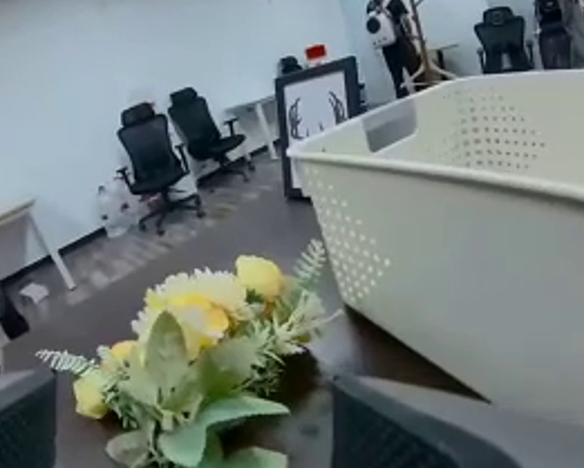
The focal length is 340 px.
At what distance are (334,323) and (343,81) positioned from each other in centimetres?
34.0

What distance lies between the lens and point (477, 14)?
3748 millimetres

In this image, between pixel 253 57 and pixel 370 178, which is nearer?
pixel 370 178

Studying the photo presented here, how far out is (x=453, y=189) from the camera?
0.149 meters

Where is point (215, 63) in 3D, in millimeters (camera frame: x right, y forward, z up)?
(-864, 3850, 2122)

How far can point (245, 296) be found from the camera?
240 millimetres

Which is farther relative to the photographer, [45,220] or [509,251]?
[45,220]

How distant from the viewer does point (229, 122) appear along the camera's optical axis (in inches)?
154.41

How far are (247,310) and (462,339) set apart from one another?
5.31 inches

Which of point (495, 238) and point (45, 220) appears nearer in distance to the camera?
point (495, 238)

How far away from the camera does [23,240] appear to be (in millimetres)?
2620

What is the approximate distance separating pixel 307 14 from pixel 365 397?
18.845ft

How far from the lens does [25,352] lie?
32.7cm

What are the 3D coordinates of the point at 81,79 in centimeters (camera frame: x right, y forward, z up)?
(-207.6, 280.3, 160.8)

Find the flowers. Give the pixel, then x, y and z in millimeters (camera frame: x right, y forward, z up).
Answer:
(184, 334), at (-60, 186, -60)

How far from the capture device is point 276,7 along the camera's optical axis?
4339 mm

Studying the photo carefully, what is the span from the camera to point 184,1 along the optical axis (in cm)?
343.1

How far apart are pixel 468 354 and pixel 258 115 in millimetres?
4162
